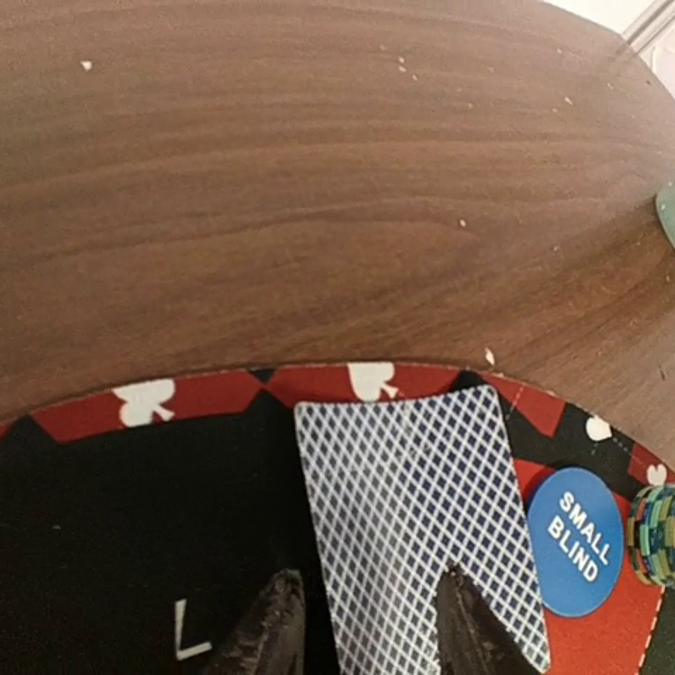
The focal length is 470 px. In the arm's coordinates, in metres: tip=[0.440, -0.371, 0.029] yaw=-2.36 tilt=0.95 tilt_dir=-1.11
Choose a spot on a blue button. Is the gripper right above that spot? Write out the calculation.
Blue button: pixel (575, 528)
Spot straight below the gripper: (358, 592)
Error right in the picture: about 0.075 m
Error up in the picture: about 0.014 m
Picture right, in the arm's axes = (cos(yaw), sin(yaw)) = (cos(-2.36), sin(-2.36)) = (-0.710, -0.704)
Picture up, in the arm's axes = (-sin(yaw), cos(yaw)) = (0.704, -0.710)
Move = error right * picture right + error up * picture up = 0.075 * (-0.710, -0.704) + 0.014 * (0.704, -0.710) = (-0.043, -0.063) m
Target = tip + move = (0.440, -0.371) + (-0.043, -0.063) = (0.397, -0.434) m
Distance to move = sqrt((-0.043)^2 + (-0.063)^2) = 0.076 m
Lined up (within 0.02 m)? 0.076 >= 0.02, so no
